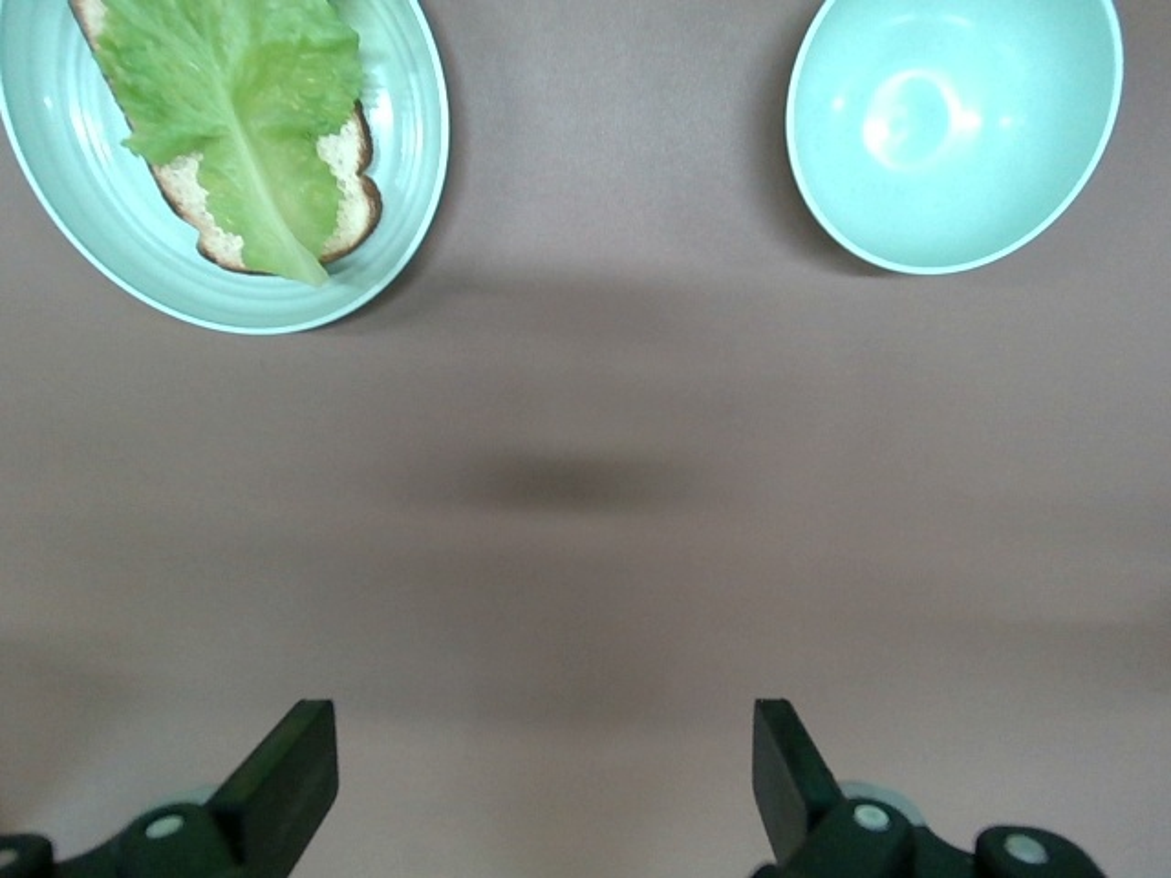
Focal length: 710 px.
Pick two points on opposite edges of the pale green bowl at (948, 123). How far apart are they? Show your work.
Physical size ~ 13.1 cm
Opposite edges: (787, 137), (1107, 137)
Apparent size = 1107 - 787 = 320 px
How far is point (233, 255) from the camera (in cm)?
34.5
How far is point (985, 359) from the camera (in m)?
0.38
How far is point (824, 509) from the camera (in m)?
0.41
